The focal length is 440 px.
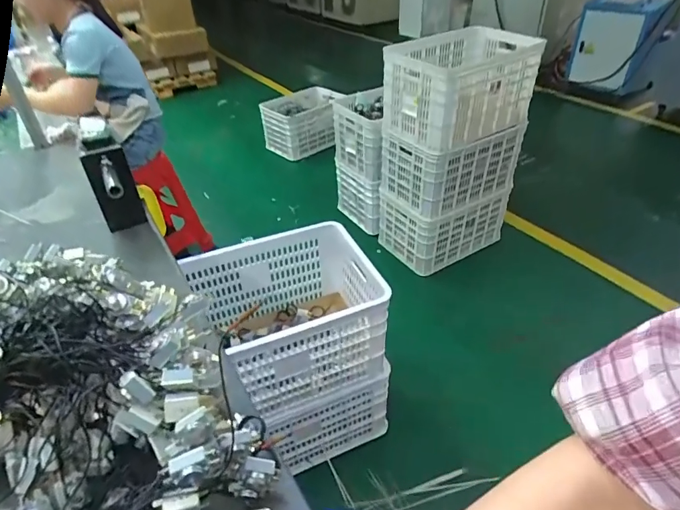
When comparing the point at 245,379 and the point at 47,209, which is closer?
the point at 245,379

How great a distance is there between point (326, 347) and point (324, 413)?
254mm

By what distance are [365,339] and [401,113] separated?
94.6 cm

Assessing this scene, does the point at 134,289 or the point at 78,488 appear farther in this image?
the point at 134,289

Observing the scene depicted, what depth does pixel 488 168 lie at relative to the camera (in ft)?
5.858

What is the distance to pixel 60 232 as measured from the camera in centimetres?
105.8

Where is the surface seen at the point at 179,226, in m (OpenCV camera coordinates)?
(-0.757, -0.134, 2.052)

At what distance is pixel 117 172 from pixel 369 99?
1334 mm

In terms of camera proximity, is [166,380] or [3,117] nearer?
[166,380]

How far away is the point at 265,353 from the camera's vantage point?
3.123 feet

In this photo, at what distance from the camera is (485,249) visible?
2.066m

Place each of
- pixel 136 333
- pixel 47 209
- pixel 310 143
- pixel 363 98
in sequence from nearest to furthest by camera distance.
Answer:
pixel 136 333
pixel 47 209
pixel 363 98
pixel 310 143

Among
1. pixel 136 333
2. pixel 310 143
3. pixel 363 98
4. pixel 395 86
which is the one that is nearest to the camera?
pixel 136 333

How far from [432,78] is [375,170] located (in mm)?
469

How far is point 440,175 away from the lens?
160.9 centimetres

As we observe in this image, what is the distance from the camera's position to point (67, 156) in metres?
1.391

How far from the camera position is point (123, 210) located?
101.4cm

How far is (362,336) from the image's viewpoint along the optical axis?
1035 mm

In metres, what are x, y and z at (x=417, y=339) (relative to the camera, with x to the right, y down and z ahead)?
(0.372, 0.407, 2.089)

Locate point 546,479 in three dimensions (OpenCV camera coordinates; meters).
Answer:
(0.134, 0.146, 0.284)

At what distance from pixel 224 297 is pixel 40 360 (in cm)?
72.9

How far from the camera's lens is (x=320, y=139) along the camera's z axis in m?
2.661

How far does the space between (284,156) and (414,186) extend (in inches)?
50.67
